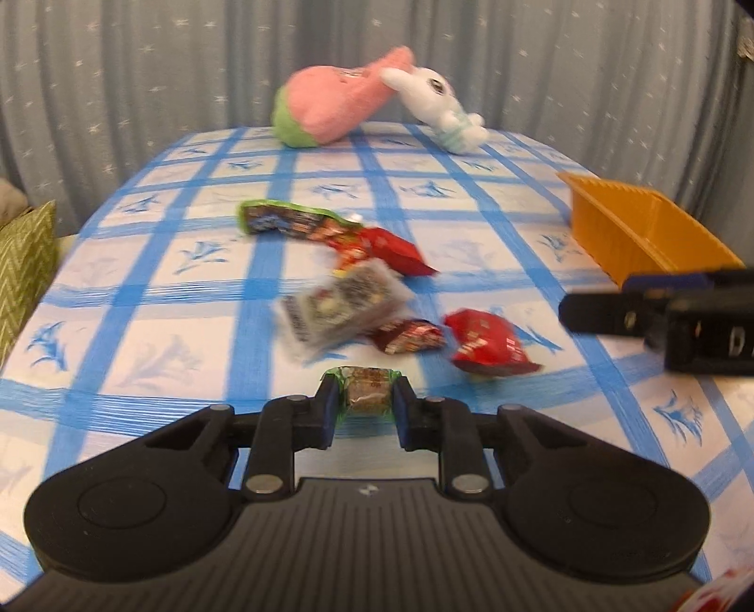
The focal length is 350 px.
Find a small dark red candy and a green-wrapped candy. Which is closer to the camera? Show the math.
Small dark red candy: at (407, 335), depth ≈ 20.1 cm
Green-wrapped candy: at (368, 388), depth ≈ 14.1 cm
Compare the depths: 14.1 < 20.1
Closer: green-wrapped candy
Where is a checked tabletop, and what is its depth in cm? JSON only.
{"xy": [141, 292], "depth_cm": 24.0}
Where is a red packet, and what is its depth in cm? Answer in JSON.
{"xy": [393, 249], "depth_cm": 25.2}
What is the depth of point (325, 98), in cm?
43.5
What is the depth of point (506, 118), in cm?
75.8
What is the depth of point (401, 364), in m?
0.21
